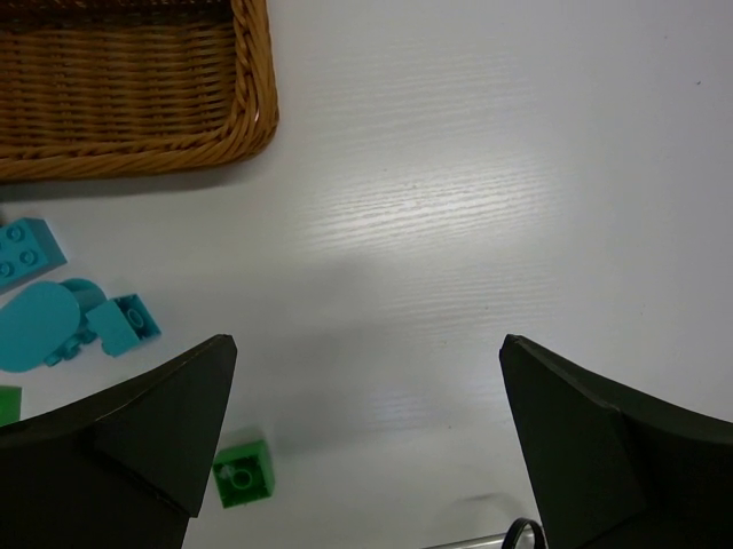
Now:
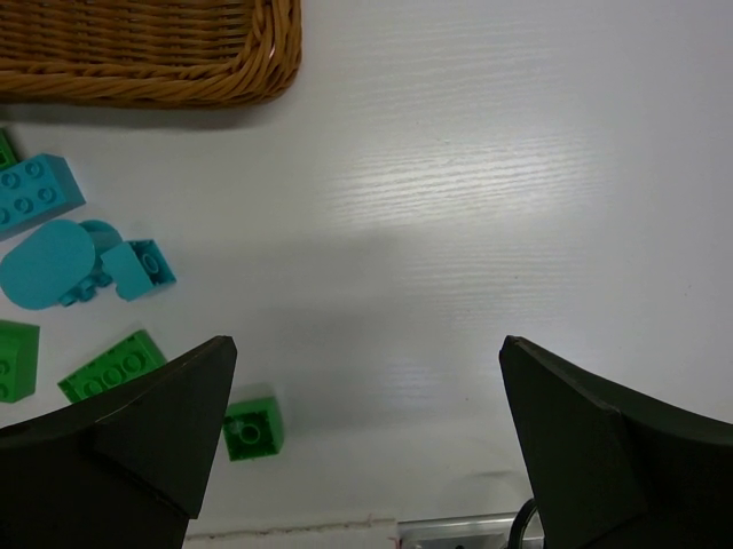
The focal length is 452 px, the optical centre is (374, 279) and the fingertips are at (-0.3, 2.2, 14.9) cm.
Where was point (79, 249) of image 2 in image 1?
[63, 309]
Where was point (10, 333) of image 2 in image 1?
out of view
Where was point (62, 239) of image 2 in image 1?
[45, 300]
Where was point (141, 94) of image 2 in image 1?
[135, 167]
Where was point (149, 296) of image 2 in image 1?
[134, 350]
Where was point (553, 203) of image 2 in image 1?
[517, 236]
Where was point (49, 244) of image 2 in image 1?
[32, 305]
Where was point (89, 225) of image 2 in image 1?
[72, 284]
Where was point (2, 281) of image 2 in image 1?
out of view
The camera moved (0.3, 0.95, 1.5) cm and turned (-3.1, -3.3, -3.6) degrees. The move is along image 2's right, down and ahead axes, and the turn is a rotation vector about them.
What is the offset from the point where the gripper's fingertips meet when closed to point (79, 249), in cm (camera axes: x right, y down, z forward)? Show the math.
Same point in image 1: (63, 309)
Lens distortion: small
Without the rotation = (63, 309) rotated by (3.1, 3.3, 3.6) degrees = (100, 266)
Disparity in x = 100 − 79 = 21 px
Pixels from centre = 100 − 374 = -274 px
Depth = (focal length × move right − pixels from centre × move ahead) ÷ disparity = (452 × 0.3 − (-274) × 1.5) ÷ 21 = (135.6 − (-411)) ÷ 21 = 546.6 ÷ 21 = 26.0 cm
Right of the camera ≈ -17.2 cm
Down from the camera ≈ -1.8 cm
From the fingertips = (right, down, depth) − fingertips = (-17.2, -1.8, 26.0) − (-0.3, 2.2, 14.9) = (-16.9, -4.0, 11.1) cm
If I closed now, would that point be between the fingertips? no
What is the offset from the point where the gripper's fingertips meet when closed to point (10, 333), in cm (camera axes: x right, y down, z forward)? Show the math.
Same point in image 1: out of view, so can't triangulate
Depth ≈ 28.6 cm
Right of the camera ≈ -23.4 cm
Down from the camera ≈ 3.4 cm
From the fingertips = (right, down, depth) − fingertips = (-23.4, 3.4, 28.6) − (-0.3, 2.2, 14.9) = (-23.1, 1.2, 13.7) cm
If I closed now, would that point be between the fingertips? no
